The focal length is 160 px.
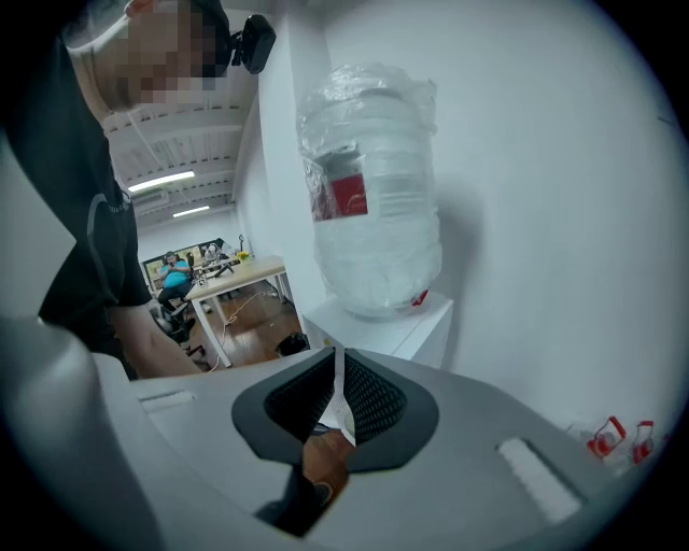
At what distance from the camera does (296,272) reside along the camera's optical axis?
929 mm

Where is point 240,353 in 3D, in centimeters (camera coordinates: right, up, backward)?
(-109.8, -86.3, -145.6)

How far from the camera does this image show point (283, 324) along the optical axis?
1.85m

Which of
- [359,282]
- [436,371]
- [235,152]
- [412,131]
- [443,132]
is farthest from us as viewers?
[235,152]

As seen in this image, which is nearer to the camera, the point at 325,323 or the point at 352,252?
the point at 352,252

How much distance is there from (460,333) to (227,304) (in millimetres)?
3251

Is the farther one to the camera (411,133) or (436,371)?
(411,133)

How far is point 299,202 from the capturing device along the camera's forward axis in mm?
659

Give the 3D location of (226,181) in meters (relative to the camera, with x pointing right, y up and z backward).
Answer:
(-2.818, 2.177, -3.114)

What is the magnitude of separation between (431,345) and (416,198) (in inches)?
11.73

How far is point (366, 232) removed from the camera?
244 millimetres

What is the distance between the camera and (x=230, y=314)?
7.216ft

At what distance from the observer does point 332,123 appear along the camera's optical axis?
193 mm

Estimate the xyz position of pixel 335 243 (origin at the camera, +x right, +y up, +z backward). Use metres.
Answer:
(-0.016, 0.049, -0.281)

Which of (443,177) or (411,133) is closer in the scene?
(411,133)

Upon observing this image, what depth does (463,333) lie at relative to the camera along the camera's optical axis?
0.53 meters

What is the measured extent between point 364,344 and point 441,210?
18.62 inches

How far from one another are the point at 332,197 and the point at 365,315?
254 mm

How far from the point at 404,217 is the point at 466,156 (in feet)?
1.26

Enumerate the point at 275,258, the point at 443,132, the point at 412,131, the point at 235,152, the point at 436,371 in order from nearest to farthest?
1. the point at 436,371
2. the point at 412,131
3. the point at 443,132
4. the point at 275,258
5. the point at 235,152

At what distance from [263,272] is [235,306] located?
1699mm

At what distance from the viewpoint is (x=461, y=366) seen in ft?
1.84

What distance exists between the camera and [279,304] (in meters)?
2.32
